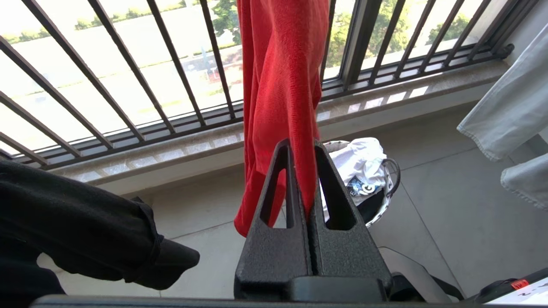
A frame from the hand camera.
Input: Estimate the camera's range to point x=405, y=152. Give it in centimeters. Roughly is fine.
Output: Approx. 148 centimeters
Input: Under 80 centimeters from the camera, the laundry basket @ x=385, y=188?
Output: Nope
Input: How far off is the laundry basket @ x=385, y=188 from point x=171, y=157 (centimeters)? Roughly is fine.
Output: Approx. 88 centimeters
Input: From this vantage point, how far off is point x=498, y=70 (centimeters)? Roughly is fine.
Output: Approx. 135 centimeters
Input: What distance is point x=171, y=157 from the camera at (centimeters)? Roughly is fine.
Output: Approx. 120 centimeters
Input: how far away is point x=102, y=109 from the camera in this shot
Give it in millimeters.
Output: Approx. 1055 millimeters
